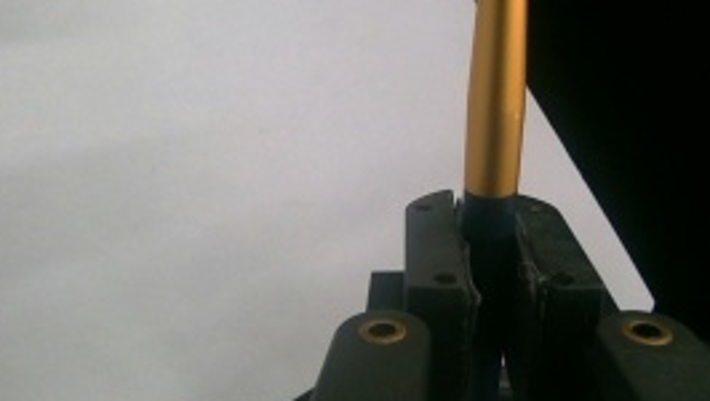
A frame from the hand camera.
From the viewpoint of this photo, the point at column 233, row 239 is 21 centimeters away.
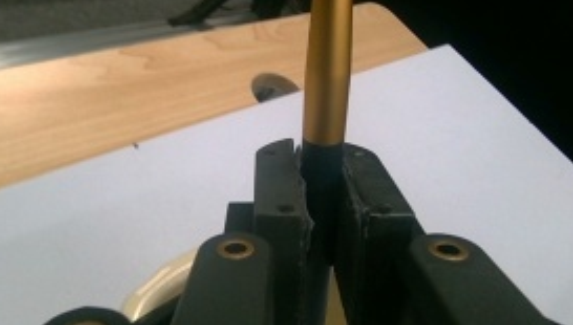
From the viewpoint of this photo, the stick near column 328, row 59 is 9 centimeters away.
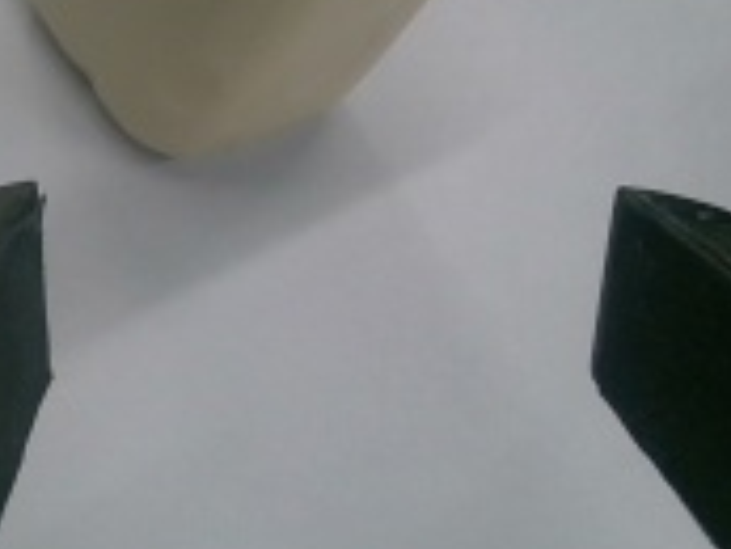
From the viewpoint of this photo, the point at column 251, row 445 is 21 centimeters away.
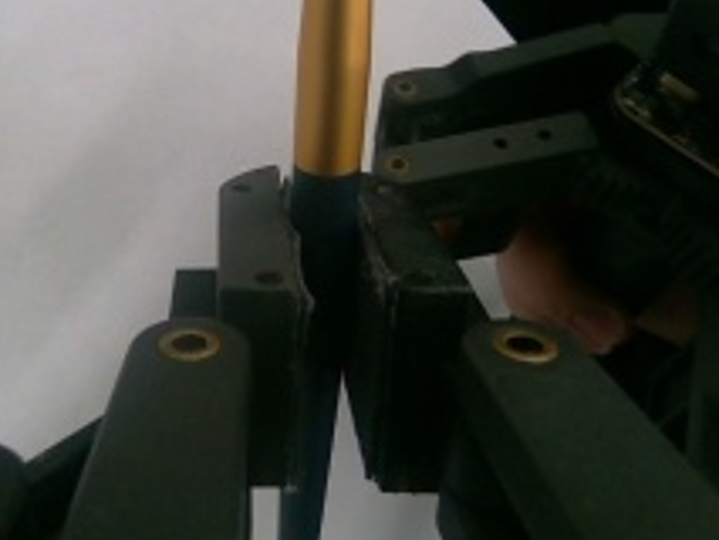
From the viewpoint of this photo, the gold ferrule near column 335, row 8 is 8 centimeters away.
